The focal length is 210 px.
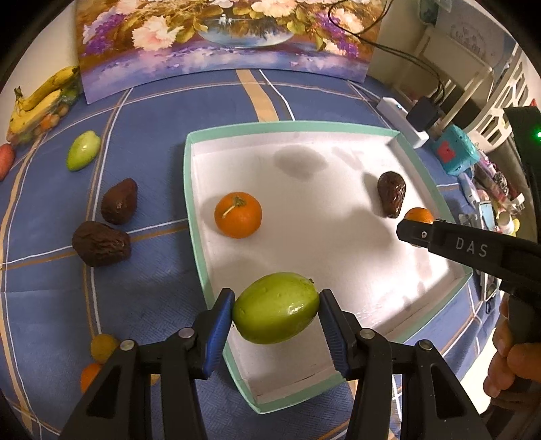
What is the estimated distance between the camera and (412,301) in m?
0.174

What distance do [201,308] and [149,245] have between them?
0.225ft

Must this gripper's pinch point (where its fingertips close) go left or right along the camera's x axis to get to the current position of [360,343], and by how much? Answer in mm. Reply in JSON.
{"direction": "right", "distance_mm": 34}

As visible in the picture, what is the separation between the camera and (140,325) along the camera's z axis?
0.126 metres

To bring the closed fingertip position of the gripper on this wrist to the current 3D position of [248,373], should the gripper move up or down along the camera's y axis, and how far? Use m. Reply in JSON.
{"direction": "down", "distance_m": 0.065}

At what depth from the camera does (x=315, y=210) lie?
18.9 cm

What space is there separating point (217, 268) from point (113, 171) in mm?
161

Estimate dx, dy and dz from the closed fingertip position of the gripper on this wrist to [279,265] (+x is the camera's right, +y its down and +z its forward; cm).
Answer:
(0.5, -1.3, 3.3)

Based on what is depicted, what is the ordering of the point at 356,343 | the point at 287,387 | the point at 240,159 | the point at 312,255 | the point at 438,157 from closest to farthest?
the point at 356,343 → the point at 287,387 → the point at 312,255 → the point at 240,159 → the point at 438,157

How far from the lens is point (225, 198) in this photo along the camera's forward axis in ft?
0.478

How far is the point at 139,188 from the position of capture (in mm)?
165

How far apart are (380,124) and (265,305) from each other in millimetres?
357

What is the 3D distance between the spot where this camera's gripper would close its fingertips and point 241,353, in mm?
55

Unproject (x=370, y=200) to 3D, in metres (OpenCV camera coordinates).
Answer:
(0.106, -0.041, 0.209)

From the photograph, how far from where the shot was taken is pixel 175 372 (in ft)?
0.169

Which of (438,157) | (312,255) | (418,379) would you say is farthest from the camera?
(438,157)

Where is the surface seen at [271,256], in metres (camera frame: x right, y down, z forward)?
(-0.001, 0.015, 0.165)

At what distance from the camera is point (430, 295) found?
0.595 ft

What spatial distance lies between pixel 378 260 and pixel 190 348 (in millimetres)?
178

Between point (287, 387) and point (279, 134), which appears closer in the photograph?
point (287, 387)

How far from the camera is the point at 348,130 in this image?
222 millimetres

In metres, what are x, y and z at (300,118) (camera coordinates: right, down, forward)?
(0.034, -0.153, 0.234)

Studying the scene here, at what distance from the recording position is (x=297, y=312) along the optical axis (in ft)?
0.321

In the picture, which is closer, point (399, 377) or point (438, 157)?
point (399, 377)

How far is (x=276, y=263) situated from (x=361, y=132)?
20.5 cm

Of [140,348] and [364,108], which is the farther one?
[364,108]

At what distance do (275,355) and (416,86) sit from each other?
761 millimetres
